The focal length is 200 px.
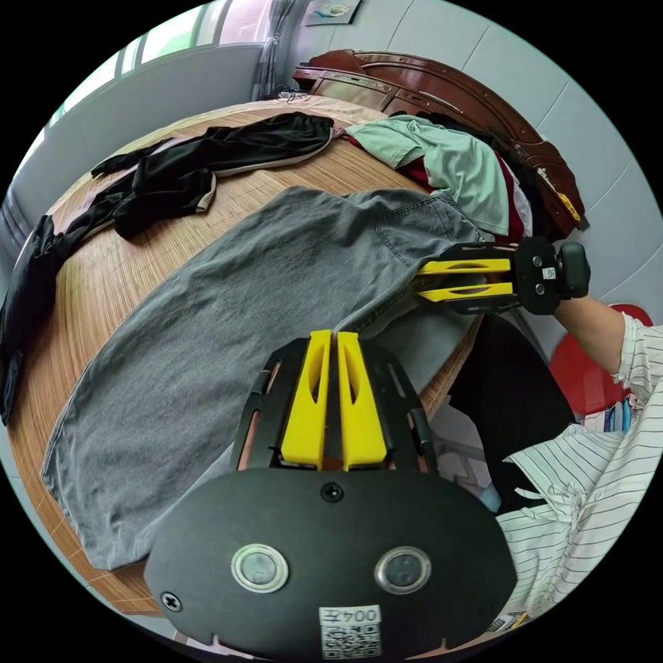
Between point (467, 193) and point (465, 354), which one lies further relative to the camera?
point (467, 193)

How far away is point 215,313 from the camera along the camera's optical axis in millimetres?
229

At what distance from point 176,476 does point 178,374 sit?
4.88 inches

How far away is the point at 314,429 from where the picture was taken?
0.222ft

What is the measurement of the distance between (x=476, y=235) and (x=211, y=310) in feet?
2.015

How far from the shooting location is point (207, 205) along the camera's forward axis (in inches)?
11.76

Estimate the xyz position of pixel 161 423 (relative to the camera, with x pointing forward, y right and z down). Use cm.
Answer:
(17.0, -20.2, 10.7)

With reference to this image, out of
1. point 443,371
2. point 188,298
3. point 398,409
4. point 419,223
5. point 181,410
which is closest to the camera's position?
point 398,409

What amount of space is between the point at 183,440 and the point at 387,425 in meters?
0.233

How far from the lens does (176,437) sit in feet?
0.556

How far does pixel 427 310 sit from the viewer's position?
0.286 metres

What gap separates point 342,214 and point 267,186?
200 mm

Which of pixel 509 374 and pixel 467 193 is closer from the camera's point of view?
pixel 509 374

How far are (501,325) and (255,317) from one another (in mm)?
475

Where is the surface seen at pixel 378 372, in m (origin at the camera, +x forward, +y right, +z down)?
(0.093, 0.022, 0.019)

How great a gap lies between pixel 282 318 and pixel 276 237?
14.0 centimetres

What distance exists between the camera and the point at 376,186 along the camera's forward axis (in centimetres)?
46.0

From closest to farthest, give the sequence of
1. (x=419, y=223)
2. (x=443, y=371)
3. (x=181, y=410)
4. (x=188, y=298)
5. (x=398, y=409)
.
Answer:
(x=398, y=409), (x=181, y=410), (x=188, y=298), (x=443, y=371), (x=419, y=223)

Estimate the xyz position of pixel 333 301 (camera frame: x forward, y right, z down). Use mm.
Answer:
(271, 3, -41)

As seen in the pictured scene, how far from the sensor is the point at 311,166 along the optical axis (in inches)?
17.22

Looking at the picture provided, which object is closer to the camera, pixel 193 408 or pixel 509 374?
pixel 193 408

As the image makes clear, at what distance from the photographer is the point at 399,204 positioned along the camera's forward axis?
375 millimetres

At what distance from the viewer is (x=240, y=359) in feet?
0.703
